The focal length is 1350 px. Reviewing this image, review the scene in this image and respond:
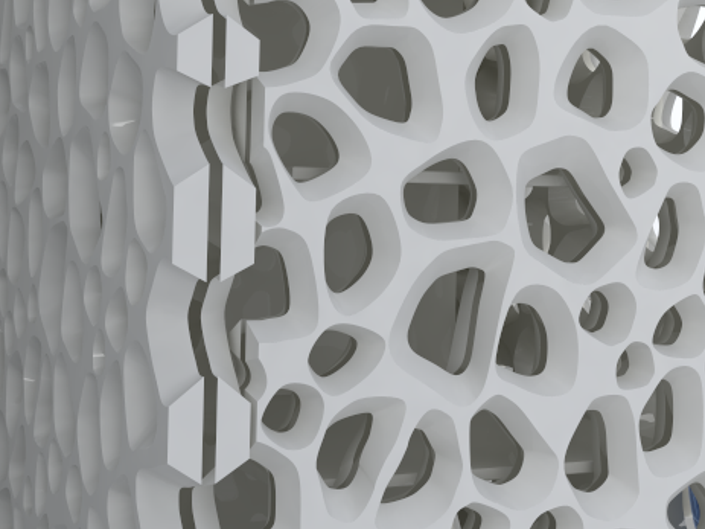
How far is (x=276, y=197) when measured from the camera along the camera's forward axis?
1.90 m

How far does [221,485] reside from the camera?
2.89 meters

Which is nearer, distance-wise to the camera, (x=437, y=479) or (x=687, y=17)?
(x=437, y=479)

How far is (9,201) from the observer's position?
110 inches

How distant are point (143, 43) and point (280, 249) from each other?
0.39m

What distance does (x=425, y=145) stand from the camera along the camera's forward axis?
1987mm

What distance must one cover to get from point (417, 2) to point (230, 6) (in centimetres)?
28

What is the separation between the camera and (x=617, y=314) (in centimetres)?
219

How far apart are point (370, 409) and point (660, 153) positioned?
63 centimetres

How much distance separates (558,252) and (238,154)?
1.25 m

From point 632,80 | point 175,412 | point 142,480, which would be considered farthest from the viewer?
point 632,80

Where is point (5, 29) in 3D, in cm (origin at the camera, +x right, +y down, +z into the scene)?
(-76, -51, 290)

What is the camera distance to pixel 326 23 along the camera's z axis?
6.33ft

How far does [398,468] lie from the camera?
7.27 feet

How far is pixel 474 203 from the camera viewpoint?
7.12ft

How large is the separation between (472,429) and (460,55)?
86 cm

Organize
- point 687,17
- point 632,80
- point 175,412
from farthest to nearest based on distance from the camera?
point 687,17 > point 632,80 > point 175,412

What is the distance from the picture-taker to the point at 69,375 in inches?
92.0

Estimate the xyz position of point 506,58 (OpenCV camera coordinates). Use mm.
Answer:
(248, -332, 2178)

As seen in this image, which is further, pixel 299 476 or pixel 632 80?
pixel 632 80

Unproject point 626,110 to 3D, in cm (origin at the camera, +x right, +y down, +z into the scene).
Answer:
(44, -25, 217)

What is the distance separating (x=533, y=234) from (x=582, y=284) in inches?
40.3

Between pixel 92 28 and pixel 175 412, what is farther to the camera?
pixel 92 28
